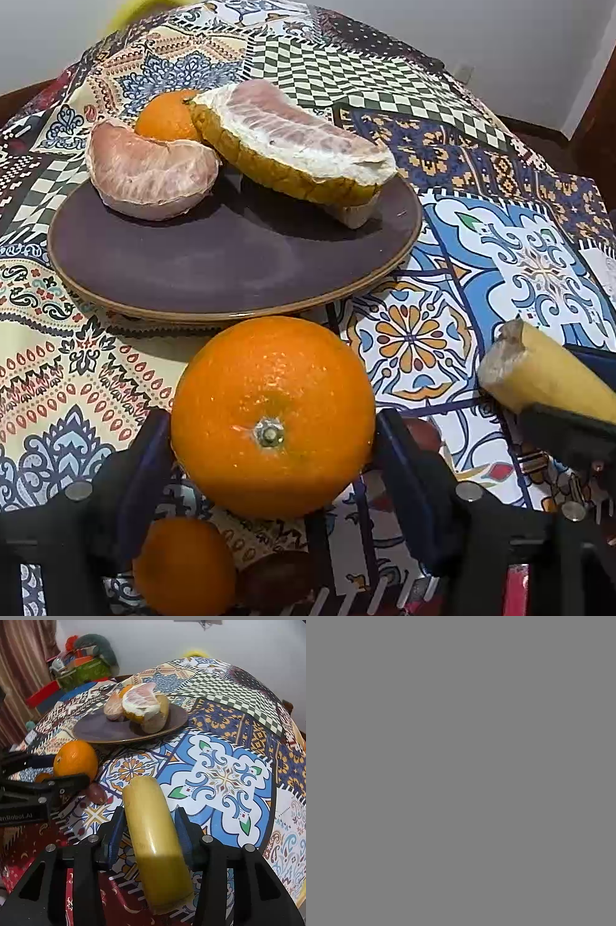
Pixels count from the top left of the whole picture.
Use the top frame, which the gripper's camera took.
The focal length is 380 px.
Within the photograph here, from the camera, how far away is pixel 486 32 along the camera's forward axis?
3.875 feet

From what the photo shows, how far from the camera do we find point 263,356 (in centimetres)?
10.0

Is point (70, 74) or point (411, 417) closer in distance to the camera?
point (411, 417)

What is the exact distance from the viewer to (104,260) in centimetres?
14.9

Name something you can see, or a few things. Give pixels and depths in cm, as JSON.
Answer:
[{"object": "dark plate", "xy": [214, 267], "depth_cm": 16.6}]

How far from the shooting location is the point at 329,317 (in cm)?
16.0

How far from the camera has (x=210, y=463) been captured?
92mm

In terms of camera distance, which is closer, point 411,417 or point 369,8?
point 411,417

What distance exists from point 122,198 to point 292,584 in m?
0.19

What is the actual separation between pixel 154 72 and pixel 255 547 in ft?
1.32

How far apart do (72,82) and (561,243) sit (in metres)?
0.54

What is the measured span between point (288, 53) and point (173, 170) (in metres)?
0.29

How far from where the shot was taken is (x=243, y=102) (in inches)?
6.84

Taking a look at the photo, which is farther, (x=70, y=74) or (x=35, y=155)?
(x=70, y=74)

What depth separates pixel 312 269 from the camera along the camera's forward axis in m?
0.16

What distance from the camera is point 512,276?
186mm

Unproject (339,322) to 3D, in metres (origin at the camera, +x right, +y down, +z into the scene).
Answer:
(0.013, 0.006, 0.159)

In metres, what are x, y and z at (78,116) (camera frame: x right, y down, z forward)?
(-0.189, -0.165, 0.248)
